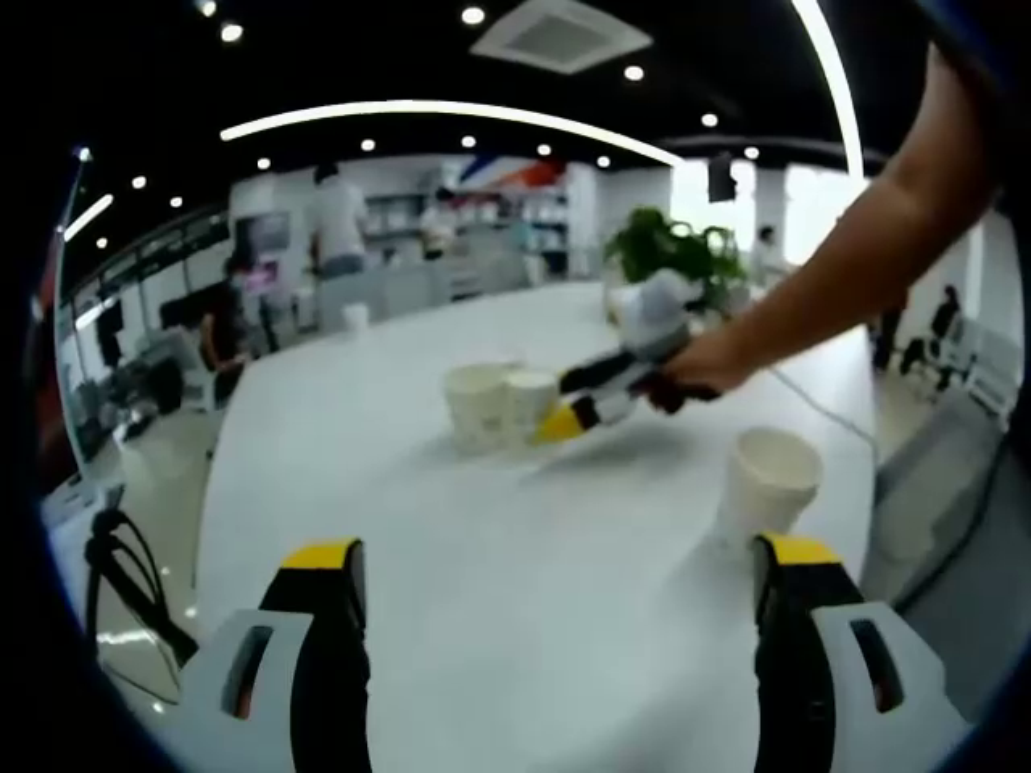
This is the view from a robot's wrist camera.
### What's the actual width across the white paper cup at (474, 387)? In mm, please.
57 mm.

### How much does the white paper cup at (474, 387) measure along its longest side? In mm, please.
97 mm.

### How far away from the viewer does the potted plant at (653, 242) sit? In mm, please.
756 mm.

